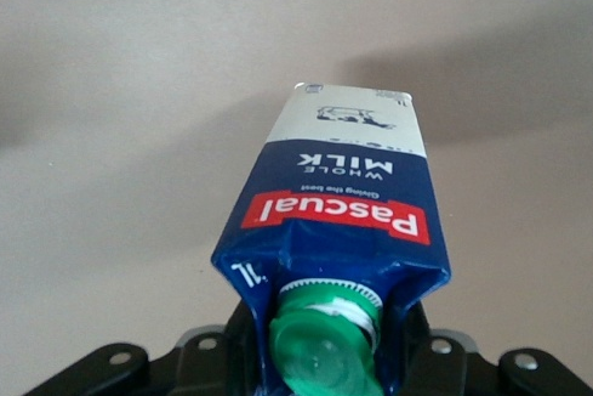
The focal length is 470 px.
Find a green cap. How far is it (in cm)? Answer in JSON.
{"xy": [319, 349], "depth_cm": 12.3}
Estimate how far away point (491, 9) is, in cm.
37.3
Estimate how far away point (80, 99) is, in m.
0.39
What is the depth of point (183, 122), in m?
0.40
